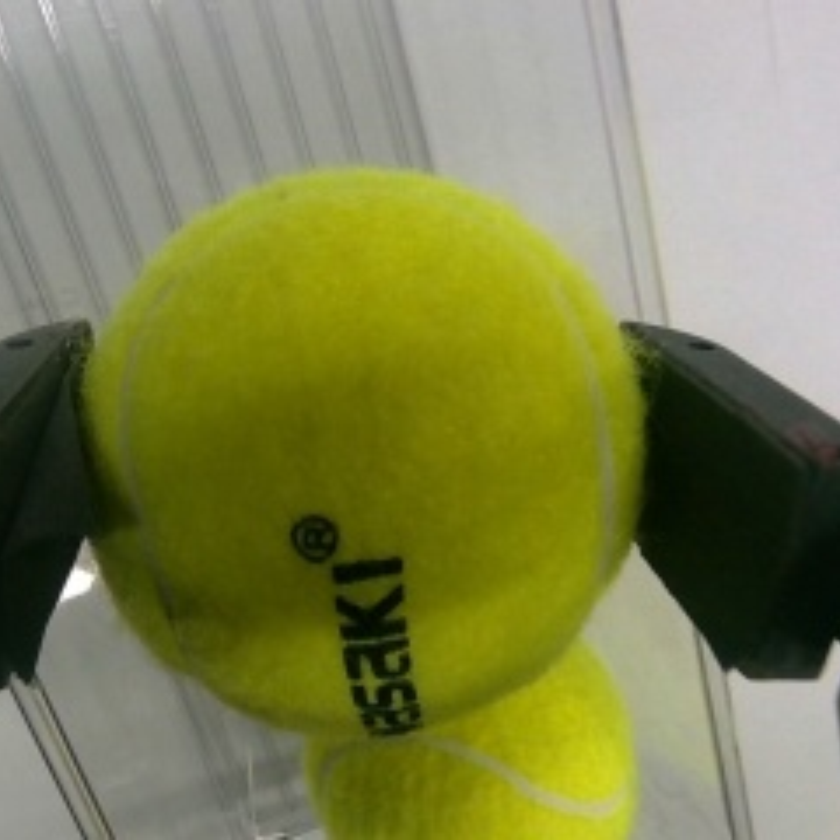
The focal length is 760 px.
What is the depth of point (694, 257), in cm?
18.0
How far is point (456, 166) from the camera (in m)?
0.17
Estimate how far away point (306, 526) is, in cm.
7.5
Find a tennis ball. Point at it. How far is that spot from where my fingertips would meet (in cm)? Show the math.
Where the fingertips would meet: at (352, 387), depth ≈ 10.8 cm
Tennis ball: at (362, 404), depth ≈ 7.2 cm
Ahead = object depth - fingertip depth = 7.2 - 10.8 = -3.6 cm
Right of the fingertips ≈ -0.1 cm
Down from the fingertips ≈ 0.3 cm
Distance = sqrt(ahead^2 + right^2 + down^2) = sqrt((-3.6)^2 + (-0.1)^2 + 0.3^2) = 3.6 cm
